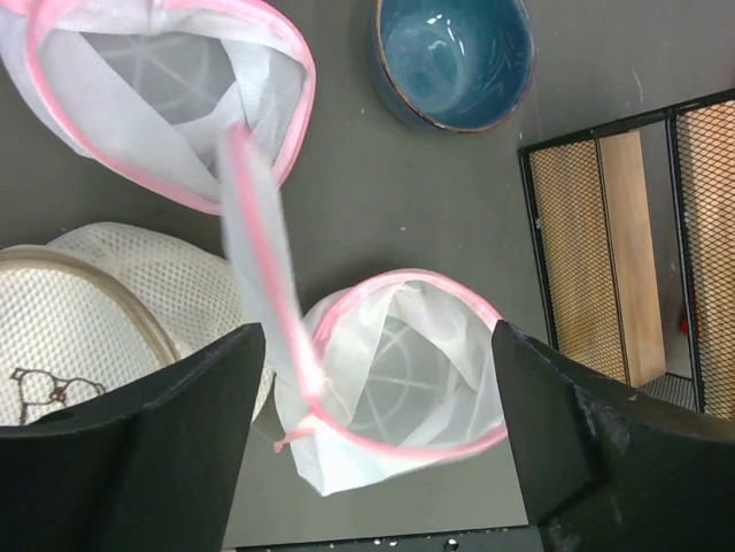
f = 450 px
The surface at (x=325, y=271) is at a depth of 0.379 m.
The surface at (x=628, y=64) has a depth from the camera of 0.497 m.
The depth of the surface at (x=480, y=411) is 0.362 m.
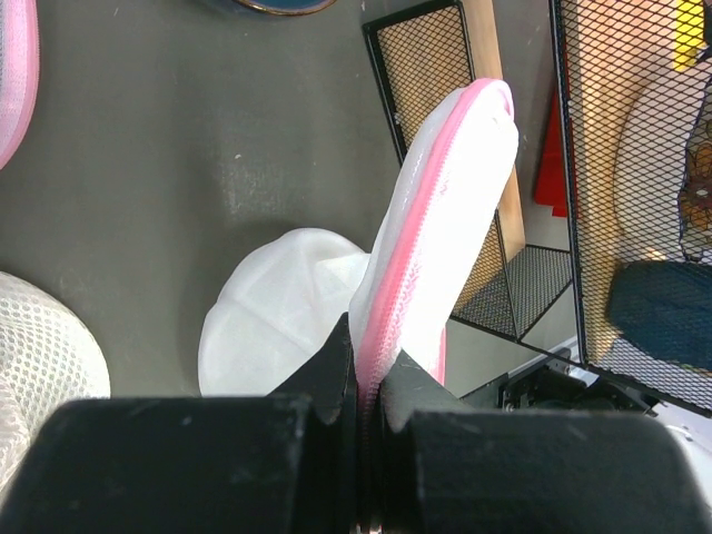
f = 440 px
The surface at (x=18, y=322) is at a depth of 0.222 m.
The surface at (x=287, y=336) has a depth from the camera of 0.315 m.
The depth of the surface at (x=599, y=261) is 0.320 m.
